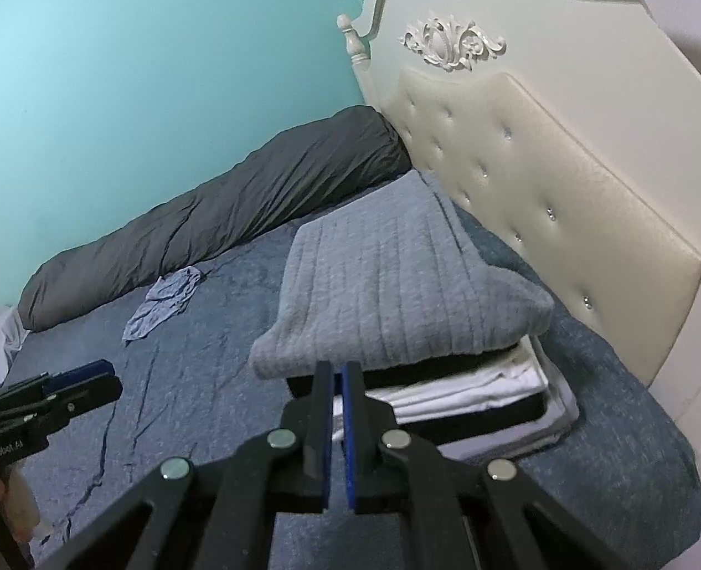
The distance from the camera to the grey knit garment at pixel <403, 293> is 0.269 meters.
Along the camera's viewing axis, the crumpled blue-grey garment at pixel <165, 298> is 0.935 meters out.
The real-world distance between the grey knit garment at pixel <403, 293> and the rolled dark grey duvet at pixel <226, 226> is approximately 0.880 meters.
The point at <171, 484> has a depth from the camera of 0.059 meters.
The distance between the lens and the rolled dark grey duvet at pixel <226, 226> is 1.015 meters.
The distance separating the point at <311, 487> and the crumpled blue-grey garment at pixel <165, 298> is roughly 1.025 meters.
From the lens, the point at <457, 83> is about 0.509 meters away.
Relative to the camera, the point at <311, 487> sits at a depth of 0.069 meters.
